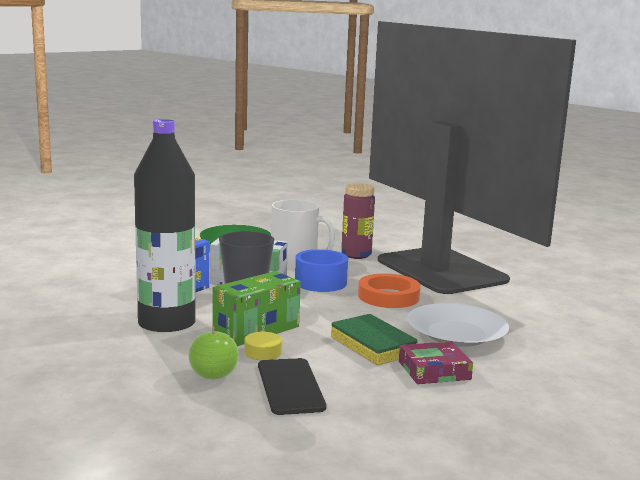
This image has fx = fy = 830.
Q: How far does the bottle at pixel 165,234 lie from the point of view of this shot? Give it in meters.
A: 1.20 m.
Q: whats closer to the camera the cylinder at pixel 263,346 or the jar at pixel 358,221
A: The cylinder.
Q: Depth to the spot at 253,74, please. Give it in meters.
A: 4.89 m.
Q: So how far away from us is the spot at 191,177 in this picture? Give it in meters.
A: 1.20 m.
